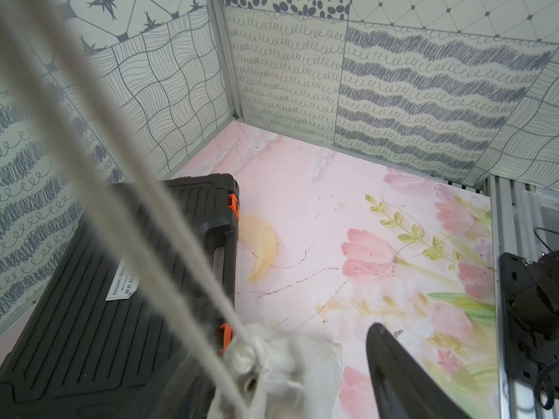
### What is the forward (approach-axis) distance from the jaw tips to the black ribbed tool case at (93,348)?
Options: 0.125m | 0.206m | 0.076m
0.125m

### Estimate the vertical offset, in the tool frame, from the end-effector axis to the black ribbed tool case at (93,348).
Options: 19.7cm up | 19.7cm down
19.7cm down

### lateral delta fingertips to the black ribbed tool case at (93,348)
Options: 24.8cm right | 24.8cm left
24.8cm left

